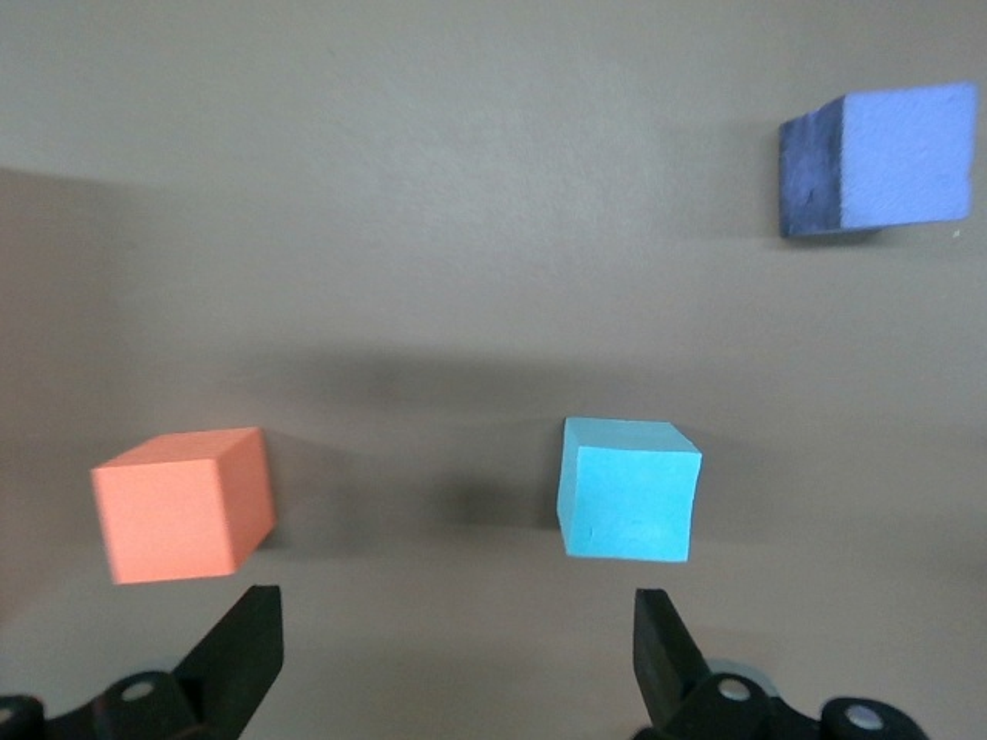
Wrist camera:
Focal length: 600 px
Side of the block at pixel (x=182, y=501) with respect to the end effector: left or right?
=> Left.
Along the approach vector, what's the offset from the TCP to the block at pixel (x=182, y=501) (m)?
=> 0.127m.
